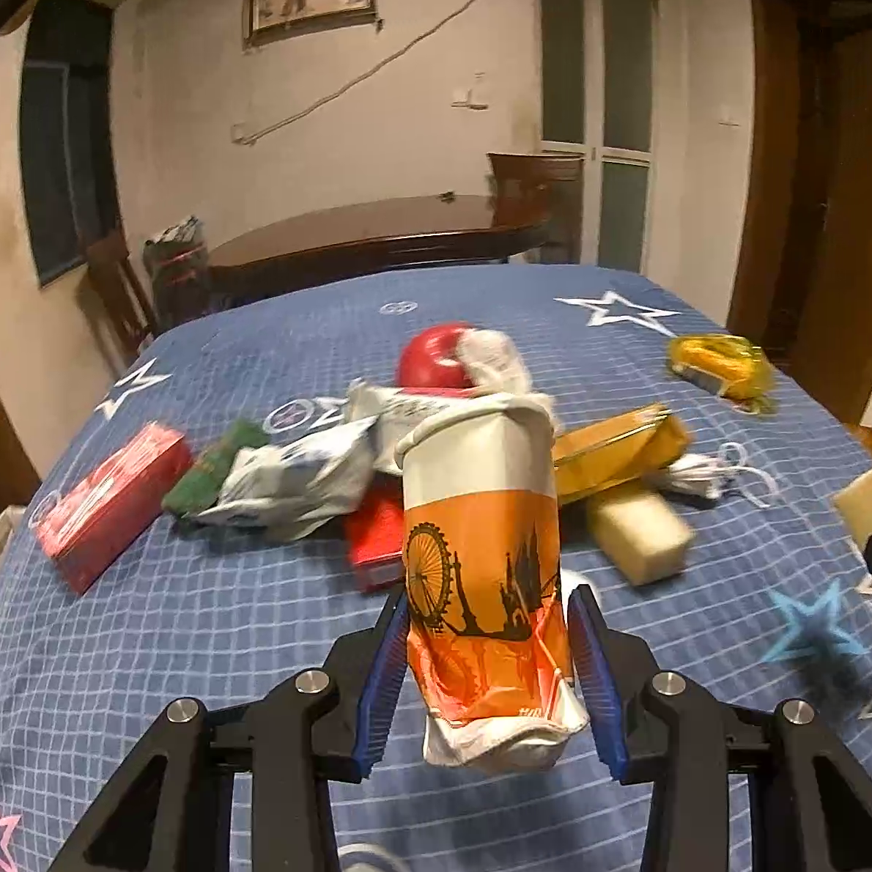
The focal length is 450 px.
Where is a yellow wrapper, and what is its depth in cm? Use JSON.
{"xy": [607, 453], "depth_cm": 22.6}
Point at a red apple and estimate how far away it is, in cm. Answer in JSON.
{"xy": [428, 360], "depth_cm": 28.3}
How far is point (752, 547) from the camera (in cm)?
23.4
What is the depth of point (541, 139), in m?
1.714
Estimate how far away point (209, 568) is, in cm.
22.5
